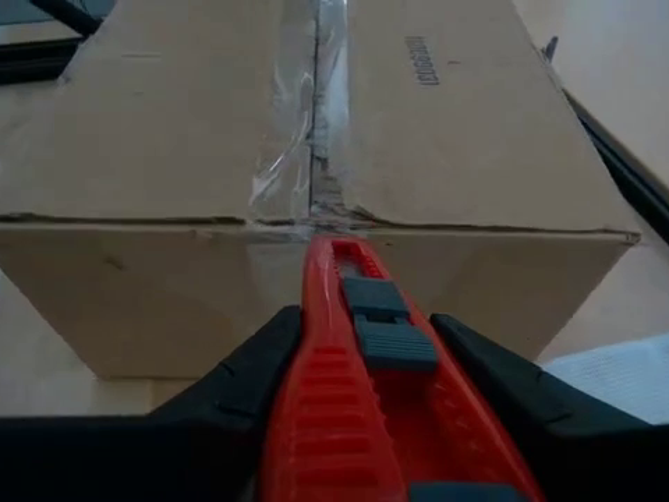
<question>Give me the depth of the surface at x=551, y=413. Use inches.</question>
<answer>2.4 inches</answer>
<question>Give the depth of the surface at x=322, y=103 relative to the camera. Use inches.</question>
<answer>9.4 inches</answer>
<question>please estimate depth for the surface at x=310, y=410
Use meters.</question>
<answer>0.063 meters</answer>
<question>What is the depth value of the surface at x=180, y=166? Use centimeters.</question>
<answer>20.7 centimeters</answer>
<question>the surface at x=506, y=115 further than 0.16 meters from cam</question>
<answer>Yes</answer>
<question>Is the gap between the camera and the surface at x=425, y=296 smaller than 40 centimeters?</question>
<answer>Yes</answer>
